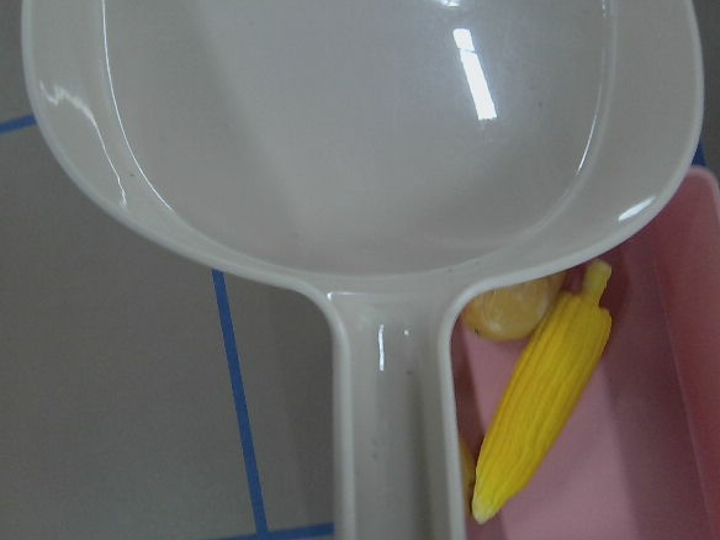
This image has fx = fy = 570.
**Question:** Identify whichever of the surface at (556, 374) and the surface at (139, 474) lies farther from the camera.
**Answer:** The surface at (139, 474).

**Question:** quick q: the surface at (496, 207) farther from cam than the surface at (703, 308)? Reply YES or NO.
**Answer:** NO.

**Question:** Nearer to camera: the surface at (445, 343), or the surface at (183, 186)?
**Answer:** The surface at (445, 343).

**Question:** Tell me if the surface at (200, 22) is nearer to the camera than 480 millimeters. Reply YES or NO.
**Answer:** YES.

**Question:** How far off is the surface at (139, 474) from the surface at (183, 186)? A rough figure will do.
**Answer:** 402 millimeters.

**Question:** If you stretched a string from the surface at (556, 374) straight to the surface at (496, 207), how long would it be? A rough figure will do.
**Answer:** 263 millimeters.

